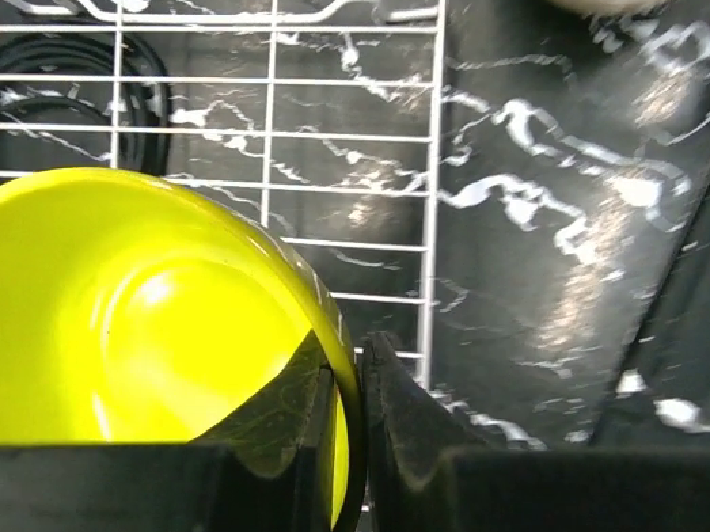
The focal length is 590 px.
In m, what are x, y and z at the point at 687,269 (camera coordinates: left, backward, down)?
(-0.175, -0.306, 0.002)

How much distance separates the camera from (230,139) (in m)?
0.344

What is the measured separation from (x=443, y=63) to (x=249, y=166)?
0.406ft

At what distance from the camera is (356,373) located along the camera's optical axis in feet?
0.380

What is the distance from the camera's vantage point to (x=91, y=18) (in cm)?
35.5

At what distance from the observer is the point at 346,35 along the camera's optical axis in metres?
0.330

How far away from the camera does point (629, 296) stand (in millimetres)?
310

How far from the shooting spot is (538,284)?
1.044 ft

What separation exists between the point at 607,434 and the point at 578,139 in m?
0.161

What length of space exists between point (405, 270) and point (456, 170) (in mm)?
62

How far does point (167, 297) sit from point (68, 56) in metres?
0.265

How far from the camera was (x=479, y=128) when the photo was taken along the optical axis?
12.60 inches

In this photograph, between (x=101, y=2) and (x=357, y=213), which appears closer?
(x=357, y=213)

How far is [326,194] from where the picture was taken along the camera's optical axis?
0.336m

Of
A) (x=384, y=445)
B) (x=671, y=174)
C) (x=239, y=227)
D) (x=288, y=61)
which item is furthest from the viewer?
(x=288, y=61)

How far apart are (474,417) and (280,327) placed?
0.199 metres

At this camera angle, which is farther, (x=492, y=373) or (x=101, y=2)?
(x=101, y=2)

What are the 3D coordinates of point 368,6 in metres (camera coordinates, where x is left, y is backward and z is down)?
(-0.008, -0.328, -0.145)

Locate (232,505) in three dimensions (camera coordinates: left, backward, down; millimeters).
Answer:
(8, -38, 16)

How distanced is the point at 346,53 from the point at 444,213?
10.6cm

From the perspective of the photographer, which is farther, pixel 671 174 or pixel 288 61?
pixel 288 61

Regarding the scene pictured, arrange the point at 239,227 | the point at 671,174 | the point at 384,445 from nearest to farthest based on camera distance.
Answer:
1. the point at 384,445
2. the point at 239,227
3. the point at 671,174

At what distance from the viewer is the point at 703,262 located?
0.304 m
